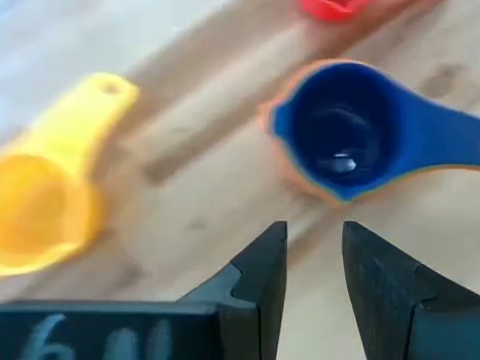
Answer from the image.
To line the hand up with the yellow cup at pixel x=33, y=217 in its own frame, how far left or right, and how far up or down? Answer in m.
0.185 m left and 0.045 m down
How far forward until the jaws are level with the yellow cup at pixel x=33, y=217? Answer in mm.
103 mm
